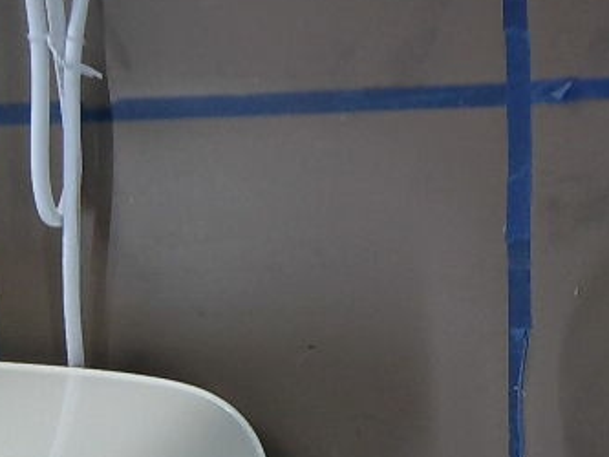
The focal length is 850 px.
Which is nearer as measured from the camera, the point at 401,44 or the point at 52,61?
the point at 401,44

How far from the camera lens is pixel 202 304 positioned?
385mm

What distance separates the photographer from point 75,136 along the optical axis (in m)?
0.374

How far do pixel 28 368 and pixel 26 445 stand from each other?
0.082 metres

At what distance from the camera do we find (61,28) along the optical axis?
0.372m

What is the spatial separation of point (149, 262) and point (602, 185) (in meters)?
0.201

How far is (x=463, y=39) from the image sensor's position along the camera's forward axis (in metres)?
0.347

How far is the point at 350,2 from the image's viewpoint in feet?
1.164

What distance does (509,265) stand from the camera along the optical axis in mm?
355

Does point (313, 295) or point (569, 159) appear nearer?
point (569, 159)

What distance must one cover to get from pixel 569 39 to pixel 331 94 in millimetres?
102

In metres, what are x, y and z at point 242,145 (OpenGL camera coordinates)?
(-0.027, 0.036, -0.372)

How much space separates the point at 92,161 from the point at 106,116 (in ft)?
0.070

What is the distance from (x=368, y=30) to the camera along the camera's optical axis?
355 millimetres

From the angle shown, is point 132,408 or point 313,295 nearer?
point 132,408

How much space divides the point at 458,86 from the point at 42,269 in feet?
0.669

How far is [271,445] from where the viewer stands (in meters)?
0.386

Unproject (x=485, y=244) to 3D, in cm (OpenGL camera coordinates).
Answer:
(7.7, -0.7, -35.5)

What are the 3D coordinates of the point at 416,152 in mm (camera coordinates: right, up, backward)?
(47, 32, -357)

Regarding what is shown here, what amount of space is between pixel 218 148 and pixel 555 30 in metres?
0.152

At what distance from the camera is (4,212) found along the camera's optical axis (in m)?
0.400
